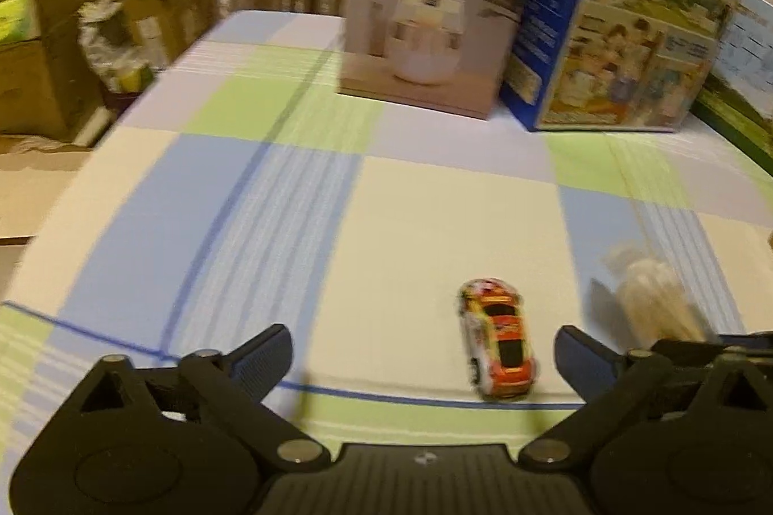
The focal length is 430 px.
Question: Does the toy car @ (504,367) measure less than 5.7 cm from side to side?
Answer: Yes

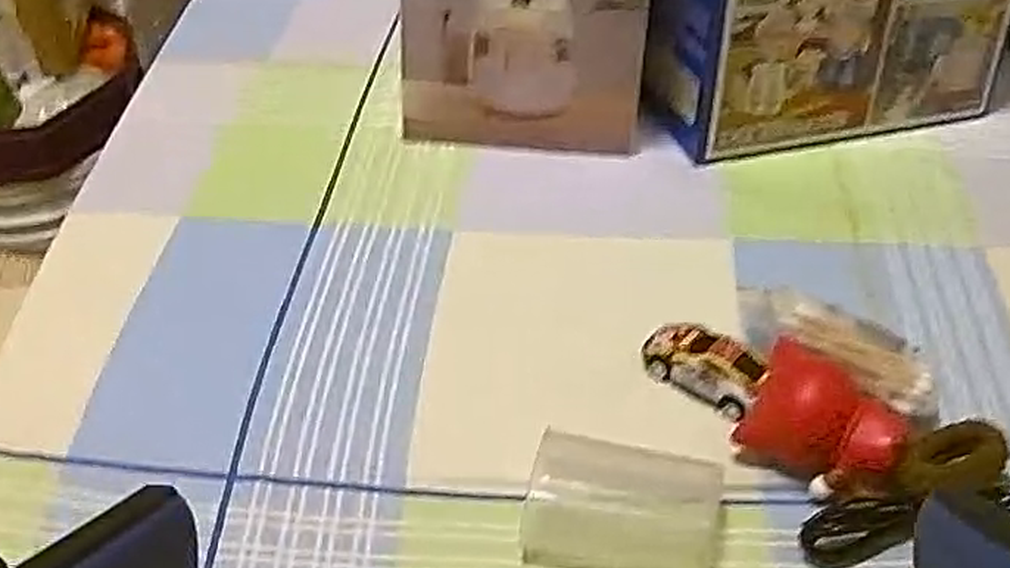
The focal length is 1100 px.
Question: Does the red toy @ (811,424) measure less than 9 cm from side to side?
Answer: Yes

